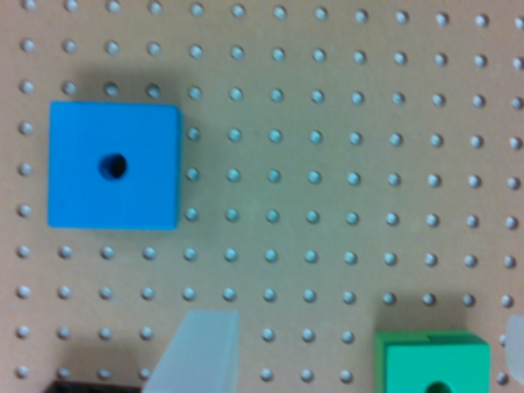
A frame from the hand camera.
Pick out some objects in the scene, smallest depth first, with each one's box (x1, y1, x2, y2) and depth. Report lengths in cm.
- green block: [375, 331, 490, 393]; 29.2 cm
- blue block: [47, 102, 182, 229]; 29.9 cm

